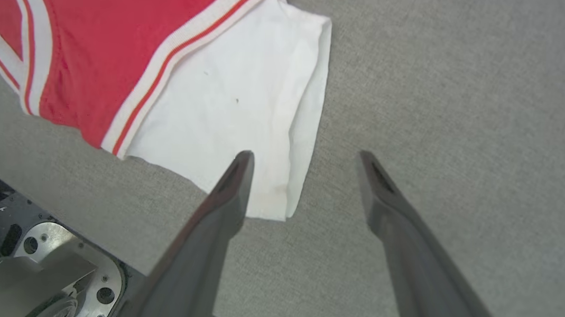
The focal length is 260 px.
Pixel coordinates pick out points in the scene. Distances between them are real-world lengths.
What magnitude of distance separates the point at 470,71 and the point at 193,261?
202 mm

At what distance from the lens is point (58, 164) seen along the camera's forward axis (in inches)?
7.71

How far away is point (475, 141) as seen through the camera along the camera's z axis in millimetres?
170

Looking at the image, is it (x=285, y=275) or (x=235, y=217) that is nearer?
(x=235, y=217)

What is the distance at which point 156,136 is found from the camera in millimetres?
182

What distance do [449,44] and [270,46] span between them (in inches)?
4.88

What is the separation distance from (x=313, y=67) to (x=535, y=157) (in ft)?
0.57

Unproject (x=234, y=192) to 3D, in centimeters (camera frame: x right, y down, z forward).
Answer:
(-1.6, 1.2, 9.1)

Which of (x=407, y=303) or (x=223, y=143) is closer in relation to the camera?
(x=407, y=303)

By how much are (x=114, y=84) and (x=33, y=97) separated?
0.07 meters

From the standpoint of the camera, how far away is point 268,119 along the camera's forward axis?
0.17 meters

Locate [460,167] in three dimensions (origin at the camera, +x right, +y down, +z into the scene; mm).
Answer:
(125, 7, 171)

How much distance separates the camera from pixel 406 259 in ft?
0.22

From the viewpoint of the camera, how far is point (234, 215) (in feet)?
0.29

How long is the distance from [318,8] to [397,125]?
96 millimetres

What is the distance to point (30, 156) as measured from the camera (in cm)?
19.6

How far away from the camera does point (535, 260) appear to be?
0.570ft

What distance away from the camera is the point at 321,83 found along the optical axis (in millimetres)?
169

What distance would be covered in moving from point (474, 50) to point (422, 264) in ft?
0.57

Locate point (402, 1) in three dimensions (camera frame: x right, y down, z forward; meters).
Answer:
(0.082, -0.108, 0.164)

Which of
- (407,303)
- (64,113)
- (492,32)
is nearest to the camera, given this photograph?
(407,303)

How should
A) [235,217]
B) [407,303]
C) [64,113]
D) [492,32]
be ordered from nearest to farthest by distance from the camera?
[407,303] < [235,217] < [492,32] < [64,113]

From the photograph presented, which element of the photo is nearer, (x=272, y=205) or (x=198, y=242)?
(x=198, y=242)
